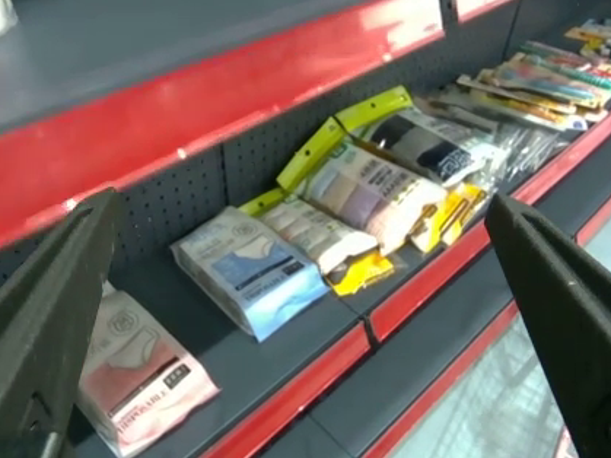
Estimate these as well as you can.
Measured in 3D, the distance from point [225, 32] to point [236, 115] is 4.3 centimetres.
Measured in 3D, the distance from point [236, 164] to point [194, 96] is 53.5 centimetres.
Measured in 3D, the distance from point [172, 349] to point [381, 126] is 49.3 centimetres.
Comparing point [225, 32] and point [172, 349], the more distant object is point [172, 349].
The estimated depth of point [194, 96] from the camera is 24.0 centimetres.
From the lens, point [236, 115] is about 25.9 centimetres away.
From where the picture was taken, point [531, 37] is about 125.6 centimetres away.
